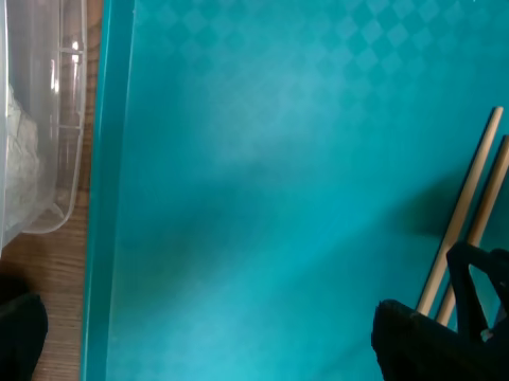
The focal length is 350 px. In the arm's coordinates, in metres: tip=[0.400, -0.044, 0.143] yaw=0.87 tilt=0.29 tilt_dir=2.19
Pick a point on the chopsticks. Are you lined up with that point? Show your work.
Chopsticks: pixel (483, 212)
Spot straight below the gripper: (194, 202)
Error right in the image ≈ 0.210 m
Error up in the image ≈ -0.007 m
Image right, in the arm's axes = (cos(yaw), sin(yaw)) = (cos(0.87), sin(0.87)) = (0.645, 0.764)
Image up, in the arm's axes = (-sin(yaw), cos(yaw)) = (-0.764, 0.645)
Move = error right × image right + error up × image up = 0.210 × (0.645, 0.764) + (-0.007) × (-0.764, 0.645) = (0.141, 0.156) m
New position = tip + move = (0.400, -0.044) + (0.141, 0.156) = (0.541, 0.112) m
Distance to move = √(0.141² + 0.156²) = 0.210 m
Lined up (within 0.02 m)? 0.210 ≥ 0.02, so no
